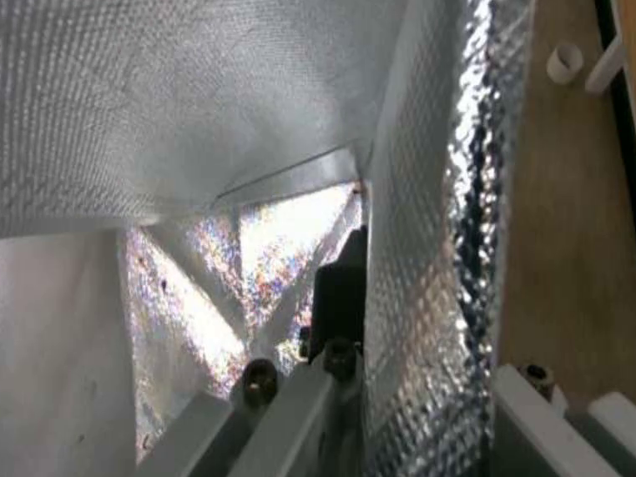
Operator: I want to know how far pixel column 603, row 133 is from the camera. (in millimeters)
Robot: roughly 1125mm
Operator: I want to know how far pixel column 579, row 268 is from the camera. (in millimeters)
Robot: roughly 995mm
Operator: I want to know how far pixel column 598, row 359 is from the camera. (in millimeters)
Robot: roughly 927mm
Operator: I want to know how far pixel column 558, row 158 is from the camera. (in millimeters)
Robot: roughly 1094mm
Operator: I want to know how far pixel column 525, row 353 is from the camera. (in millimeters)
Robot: roughly 915mm
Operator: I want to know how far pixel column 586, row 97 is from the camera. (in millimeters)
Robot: roughly 1161mm
